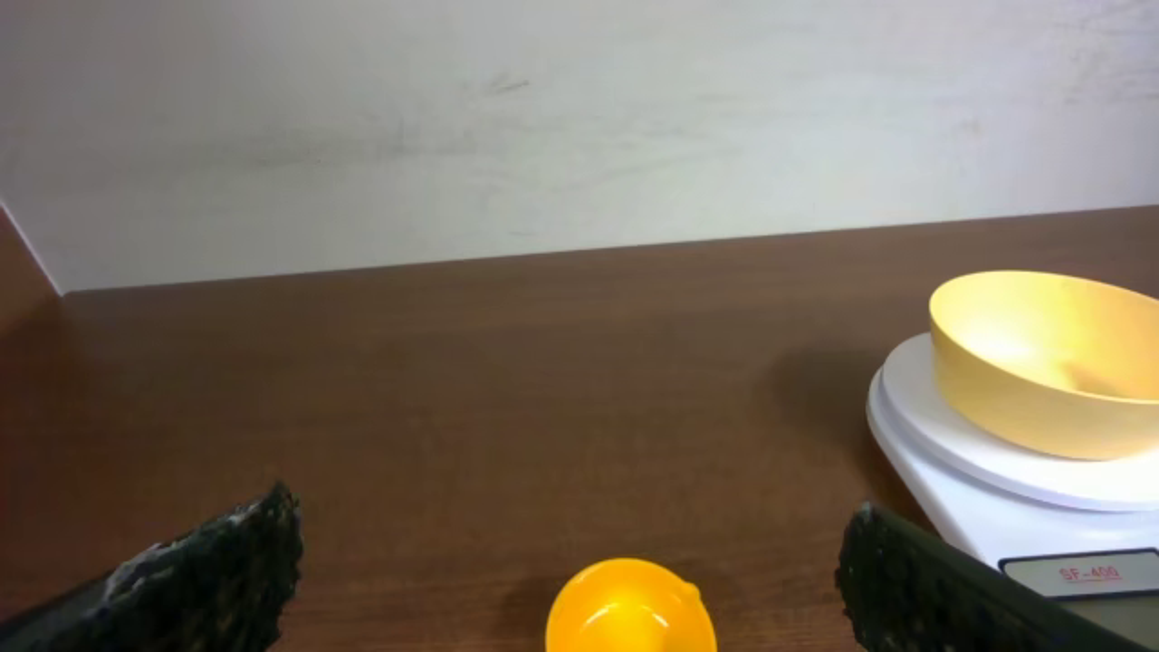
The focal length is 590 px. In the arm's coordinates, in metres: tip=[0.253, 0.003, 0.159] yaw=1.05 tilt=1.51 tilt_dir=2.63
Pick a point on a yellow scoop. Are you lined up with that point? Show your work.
Yellow scoop: pixel (632, 609)
Spot straight below the gripper: below the image
Offset right in the image ≈ 0.009 m
Offset up in the image ≈ 0.086 m
Image right, in the arm's axes = (cos(yaw), sin(yaw)) = (cos(1.05), sin(1.05)) = (0.498, 0.867)
Image up, in the arm's axes = (-sin(yaw), cos(yaw)) = (-0.867, 0.498)
Move = offset right * image right + offset up * image up = 0.009 * (0.498, 0.867) + 0.086 * (-0.867, 0.498) = (-0.070, 0.051) m
Goal = tip + move = (0.253, 0.003) + (-0.070, 0.051) = (0.183, 0.054) m
Distance to move = sqrt((-0.070)^2 + 0.051^2) = 0.087 m
Lined up (within 0.02 m)? 0.087 >= 0.02, so no
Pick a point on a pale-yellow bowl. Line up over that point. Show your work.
Pale-yellow bowl: pixel (1051, 359)
Spot straight below the gripper: below the image
Offset right in the image ≈ 0.255 m
Offset up in the image ≈ 0.211 m
Image right, in the arm's axes = (cos(yaw), sin(yaw)) = (cos(1.05), sin(1.05)) = (0.498, 0.867)
Image up, in the arm's axes = (-sin(yaw), cos(yaw)) = (-0.867, 0.498)
Move = offset right * image right + offset up * image up = 0.255 * (0.498, 0.867) + 0.211 * (-0.867, 0.498) = (-0.056, 0.326) m
Goal = tip + move = (0.253, 0.003) + (-0.056, 0.326) = (0.197, 0.329) m
Distance to move = sqrt((-0.056)^2 + 0.326^2) = 0.331 m
Lined up before moving (within 0.02 m)? 0.331 >= 0.02, so no
